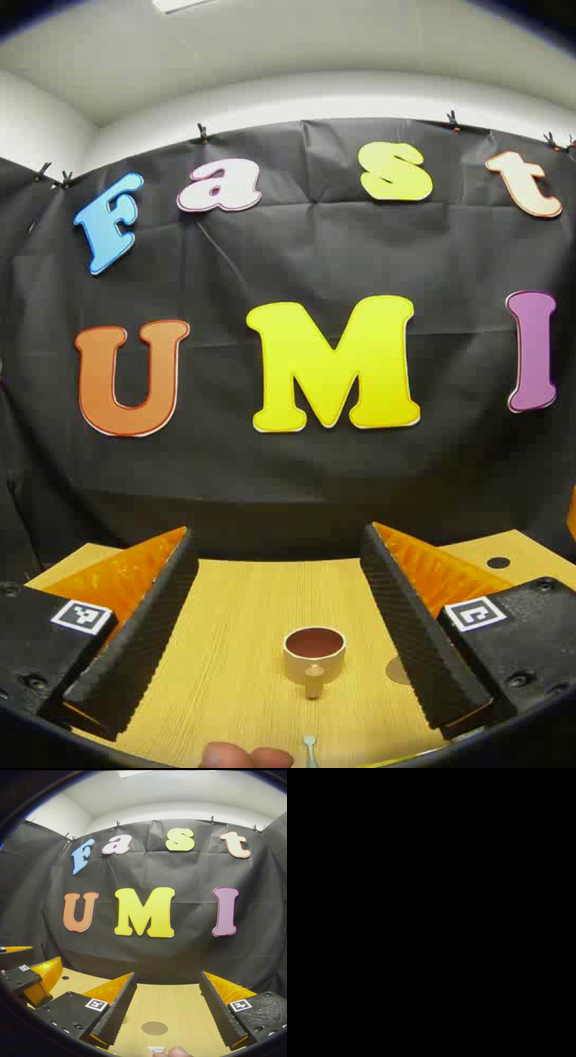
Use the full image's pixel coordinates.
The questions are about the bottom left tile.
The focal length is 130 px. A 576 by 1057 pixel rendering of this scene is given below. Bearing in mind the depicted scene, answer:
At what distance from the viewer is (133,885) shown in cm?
73.4

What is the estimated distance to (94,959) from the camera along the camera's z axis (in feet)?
2.37

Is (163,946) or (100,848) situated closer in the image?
(163,946)

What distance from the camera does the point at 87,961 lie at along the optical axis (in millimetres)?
730

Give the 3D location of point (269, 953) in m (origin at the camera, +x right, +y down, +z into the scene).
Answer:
(0.794, 0.298, 0.476)

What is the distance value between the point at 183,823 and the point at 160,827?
0.21 m

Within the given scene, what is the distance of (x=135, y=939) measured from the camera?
2.274 feet

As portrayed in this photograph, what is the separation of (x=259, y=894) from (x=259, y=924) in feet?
0.76

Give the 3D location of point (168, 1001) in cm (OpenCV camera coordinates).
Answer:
(9.9, 51.3, 50.4)

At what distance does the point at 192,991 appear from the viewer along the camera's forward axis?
56.2cm

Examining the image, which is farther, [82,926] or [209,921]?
[82,926]

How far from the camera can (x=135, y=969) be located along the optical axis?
0.68 meters

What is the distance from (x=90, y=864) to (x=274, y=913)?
1.35 m

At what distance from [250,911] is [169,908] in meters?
0.51

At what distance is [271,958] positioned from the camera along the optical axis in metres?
0.46

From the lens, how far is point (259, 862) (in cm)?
56.8

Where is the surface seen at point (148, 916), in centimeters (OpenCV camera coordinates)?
(2.5, 1.6, 69.4)

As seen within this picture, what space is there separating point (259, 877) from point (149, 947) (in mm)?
910

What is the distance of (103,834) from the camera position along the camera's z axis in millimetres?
860

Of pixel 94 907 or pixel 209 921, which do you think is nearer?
pixel 209 921

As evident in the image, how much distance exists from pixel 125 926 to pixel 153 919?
0.16 m
